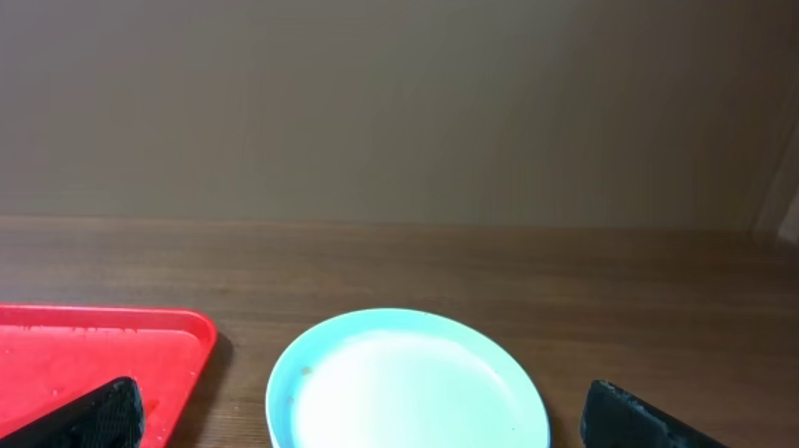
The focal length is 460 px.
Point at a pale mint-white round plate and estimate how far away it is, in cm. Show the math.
Location: (405, 409)
Opposite edges: (266, 398), (540, 398)
Size in pixels = 540 - 266 = 274 px
Physical size ≈ 18.8 cm
Distance = focal length · physical size / size in pixels = 460 · 18.8 / 274 = 31.6 cm
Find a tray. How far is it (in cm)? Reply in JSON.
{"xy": [9, 359], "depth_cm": 37.1}
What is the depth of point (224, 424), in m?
0.32
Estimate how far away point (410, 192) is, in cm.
61.8
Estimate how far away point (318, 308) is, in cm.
44.7
